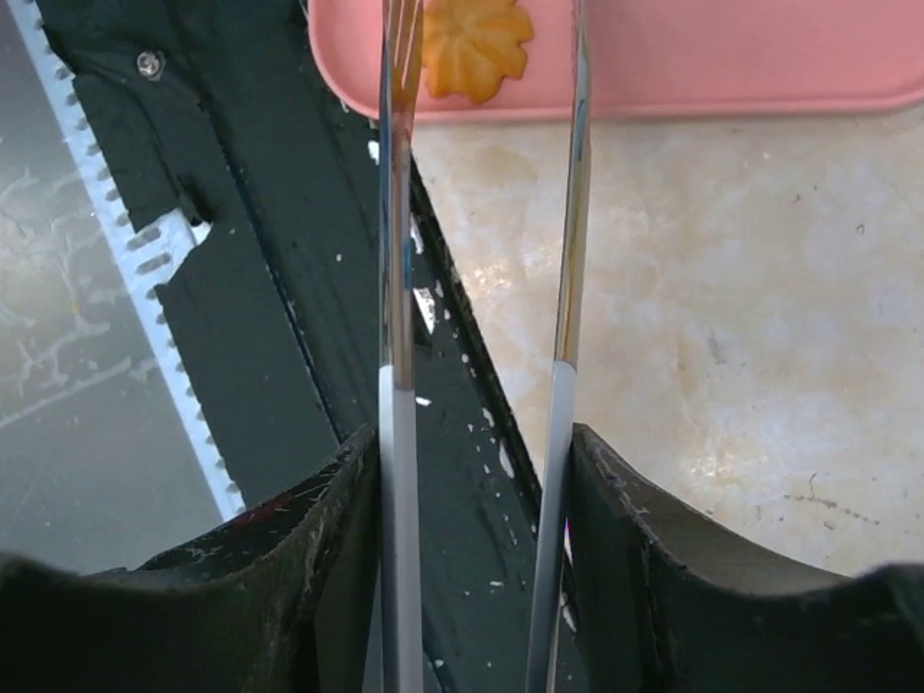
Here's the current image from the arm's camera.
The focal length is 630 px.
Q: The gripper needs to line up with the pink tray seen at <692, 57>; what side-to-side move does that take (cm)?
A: 7.0 cm to the right
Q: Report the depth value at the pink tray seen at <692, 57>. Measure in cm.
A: 20.6 cm
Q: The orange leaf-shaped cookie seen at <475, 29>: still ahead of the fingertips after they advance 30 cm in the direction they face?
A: No
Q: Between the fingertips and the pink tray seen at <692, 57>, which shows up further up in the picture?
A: The pink tray seen at <692, 57>
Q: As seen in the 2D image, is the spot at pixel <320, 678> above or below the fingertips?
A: Below
